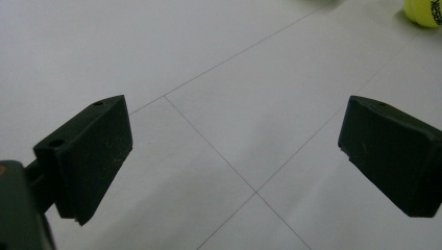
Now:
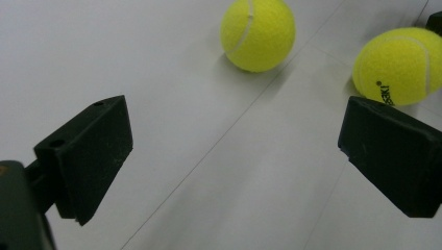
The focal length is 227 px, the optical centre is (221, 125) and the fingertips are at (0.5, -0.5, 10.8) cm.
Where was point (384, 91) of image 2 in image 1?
[434, 2]
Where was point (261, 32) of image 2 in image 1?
out of view
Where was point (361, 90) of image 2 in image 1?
[413, 17]
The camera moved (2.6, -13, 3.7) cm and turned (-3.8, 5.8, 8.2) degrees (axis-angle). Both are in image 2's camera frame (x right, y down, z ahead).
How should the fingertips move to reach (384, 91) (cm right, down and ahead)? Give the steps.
Same point in image 1: (434, 2)
Lens distortion: small
With the camera's turn undone = (434, 2) rotated by (3.8, -5.8, -8.2) degrees = (383, -34)
Shift in y = -34 − 91 = -125 px
Pixels from centre = -34 − 125 = -159 px
Depth = (focal length × move down − pixels from centre × move ahead) ÷ shift = (227 × (-13) − (-159) × 3.7) ÷ (-125) = (-2951 − (-588.3)) ÷ (-125) = -2362.7 ÷ (-125) = 18.9 cm
Right of the camera = (x − centre x) × depth ÷ focal length = (384 − 221) × 18.9 ÷ 227 = 13.6 cm
Down from the camera = (y − centre y) × depth ÷ focal length = (91 − 125) × 18.9 ÷ 227 = -2.8 cm
Offset = (right, down, depth) − fingertips = (13.6, -2.8, 18.9) − (0.5, -0.5, 10.8) = (13.1, -2.3, 8.1) cm
Would closing now pinch that exact spot? no
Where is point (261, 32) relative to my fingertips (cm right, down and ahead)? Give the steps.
Same point in image 1: out of view, so can't triangulate
Depth by eye ≈ 17.4 cm
Right of the camera = (x − centre x) × depth ÷ focal length = (261 − 221) × 17.4 ÷ 227 = 3.1 cm
Down from the camera = (y − centre y) × depth ÷ focal length = (32 − 125) × 17.4 ÷ 227 = -7.1 cm
Offset = (right, down, depth) − fingertips = (3.1, -7.1, 17.4) − (0.5, -0.5, 10.8) = (2.6, -6.6, 6.6) cm
Would closing now pinch that exact spot? no
